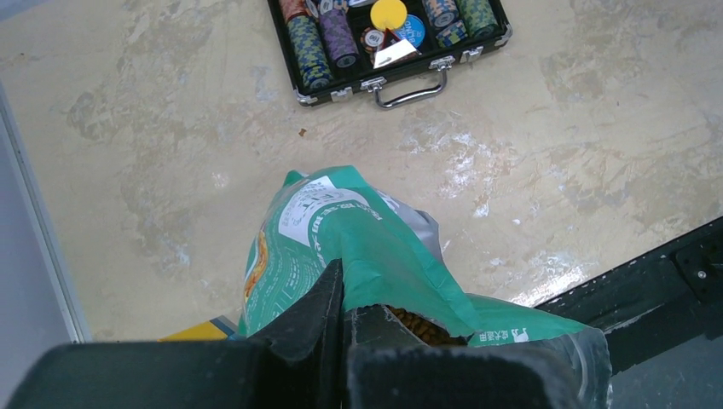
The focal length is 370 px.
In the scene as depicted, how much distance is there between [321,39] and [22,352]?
1.824ft

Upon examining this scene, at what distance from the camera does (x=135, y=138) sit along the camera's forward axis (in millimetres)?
518

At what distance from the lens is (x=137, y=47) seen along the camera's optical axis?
535mm

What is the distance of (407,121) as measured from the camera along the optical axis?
0.51m

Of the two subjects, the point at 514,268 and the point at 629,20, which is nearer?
the point at 514,268

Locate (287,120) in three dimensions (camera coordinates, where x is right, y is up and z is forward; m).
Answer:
(-0.111, 0.122, 0.513)

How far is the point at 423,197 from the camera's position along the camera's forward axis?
49.4 cm

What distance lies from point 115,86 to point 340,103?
1.089 feet

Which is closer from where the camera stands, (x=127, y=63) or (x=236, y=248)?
(x=236, y=248)

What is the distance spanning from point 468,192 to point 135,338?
0.49 m

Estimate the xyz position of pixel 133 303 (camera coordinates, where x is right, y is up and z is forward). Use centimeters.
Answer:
(-31.5, -12.9, 48.9)

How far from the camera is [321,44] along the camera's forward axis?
1.592 ft

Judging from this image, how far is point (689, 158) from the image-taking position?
48.8 centimetres

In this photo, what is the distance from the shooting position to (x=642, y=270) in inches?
18.48

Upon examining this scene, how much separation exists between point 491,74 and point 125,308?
0.59m

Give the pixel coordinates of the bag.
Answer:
(341, 230)

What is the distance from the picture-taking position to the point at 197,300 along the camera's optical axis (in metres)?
0.49

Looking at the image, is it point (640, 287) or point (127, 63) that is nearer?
point (640, 287)
